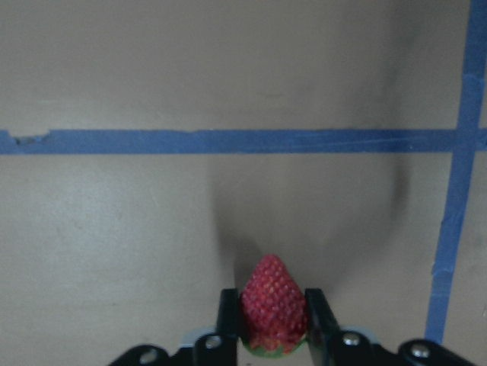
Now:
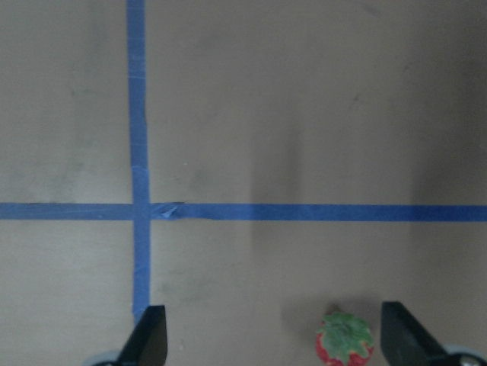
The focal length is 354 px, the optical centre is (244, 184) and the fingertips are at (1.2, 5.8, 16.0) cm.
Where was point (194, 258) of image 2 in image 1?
out of view
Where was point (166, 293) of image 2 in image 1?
[477, 248]
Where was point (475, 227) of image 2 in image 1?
out of view
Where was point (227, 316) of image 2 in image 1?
out of view
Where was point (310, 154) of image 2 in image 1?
out of view
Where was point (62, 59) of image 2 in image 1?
out of view
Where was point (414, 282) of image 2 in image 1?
out of view
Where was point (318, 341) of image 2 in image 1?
out of view
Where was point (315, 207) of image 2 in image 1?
out of view
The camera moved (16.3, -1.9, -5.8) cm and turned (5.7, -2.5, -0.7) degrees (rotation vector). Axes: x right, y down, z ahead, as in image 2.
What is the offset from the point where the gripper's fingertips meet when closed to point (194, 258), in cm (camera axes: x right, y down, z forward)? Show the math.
Same point in image 1: out of view, so can't triangulate
Estimated depth ≈ 21.2 cm
Right of the camera = (x − centre x) × depth ÷ focal length = (194 − 244) × 21.2 ÷ 354 = -3.0 cm
Down from the camera = (y − centre y) × depth ÷ focal length = (258 − 184) × 21.2 ÷ 354 = 4.4 cm
From the fingertips = (right, down, depth) − fingertips = (-3.0, 4.4, 21.2) − (1.2, 5.8, 16.0) = (-4.2, -1.4, 5.2) cm
Between the fingers? no
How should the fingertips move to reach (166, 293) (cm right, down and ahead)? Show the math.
Same point in image 1: (477, 248)
Lens distortion: small
Corrected for the turn = (477, 248) rotated by (-5.7, 2.5, 0.7) degrees = (505, 291)
Disparity in x = 505 − 166 = 339 px
Pixels from centre = 505 − 244 = 261 px
Depth = (focal length × move right − pixels from centre × move ahead) ÷ disparity = (354 × 16.3 − 261 × (-5.8)) ÷ 339 = (5770.2 − (-1513.8)) ÷ 339 = 7284 ÷ 339 = 21.5 cm
Right of the camera = (x − centre x) × depth ÷ focal length = (166 − 244) × 21.5 ÷ 354 = -4.7 cm
Down from the camera = (y − centre y) × depth ÷ focal length = (293 − 184) × 21.5 ÷ 354 = 6.6 cm
From the fingertips = (right, down, depth) − fingertips = (-4.7, 6.6, 21.5) − (1.2, 5.8, 16.0) = (-5.9, 0.8, 5.5) cm
Between the fingers? no
